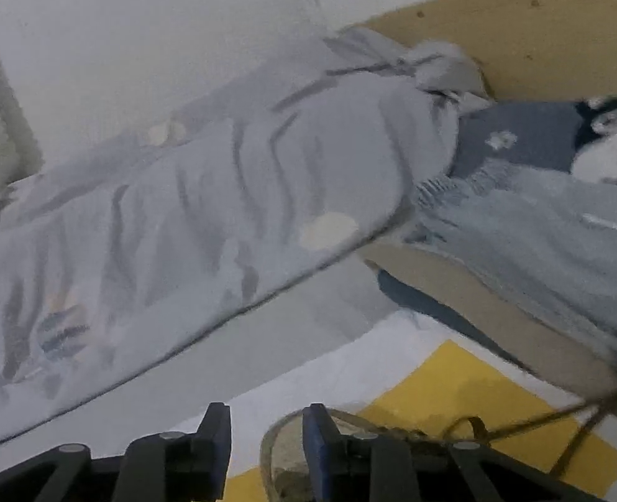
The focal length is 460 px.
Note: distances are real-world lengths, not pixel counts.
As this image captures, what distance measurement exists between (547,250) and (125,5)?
49.93 inches

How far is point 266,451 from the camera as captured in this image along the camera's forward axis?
0.979 ft

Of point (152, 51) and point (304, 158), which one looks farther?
point (152, 51)

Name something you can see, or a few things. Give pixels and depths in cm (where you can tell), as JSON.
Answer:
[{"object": "yellow sheet", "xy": [488, 414], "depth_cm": 30.5}, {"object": "rumpled grey-blue quilt", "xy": [115, 252], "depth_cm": 73.3}, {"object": "brown lace", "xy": [569, 414]}]

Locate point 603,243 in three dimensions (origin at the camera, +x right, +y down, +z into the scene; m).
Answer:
(0.293, -0.015, 0.394)

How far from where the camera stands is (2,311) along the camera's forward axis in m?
0.625

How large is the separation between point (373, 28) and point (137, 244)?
925 mm

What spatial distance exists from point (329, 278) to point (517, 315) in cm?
31.6

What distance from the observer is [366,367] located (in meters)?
0.399

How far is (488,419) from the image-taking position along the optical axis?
0.301m

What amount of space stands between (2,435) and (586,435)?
23.45 inches

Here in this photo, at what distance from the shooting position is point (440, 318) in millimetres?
419

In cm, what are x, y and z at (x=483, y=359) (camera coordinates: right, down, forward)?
(14.4, 8.4, 35.1)

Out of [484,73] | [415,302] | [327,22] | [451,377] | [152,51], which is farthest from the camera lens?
[327,22]

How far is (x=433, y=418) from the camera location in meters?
0.324

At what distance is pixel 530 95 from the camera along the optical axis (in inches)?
36.43

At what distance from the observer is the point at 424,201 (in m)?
0.483

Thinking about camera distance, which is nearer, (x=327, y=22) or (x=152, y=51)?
(x=152, y=51)
